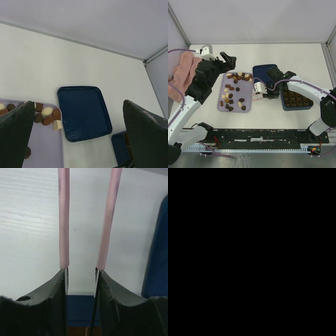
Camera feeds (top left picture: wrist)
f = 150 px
Measured against the claw, the lid at pixel (84,111) lies right.
The approach depth from the fingertips to the lid at pixel (84,111) is about 7.1 inches.
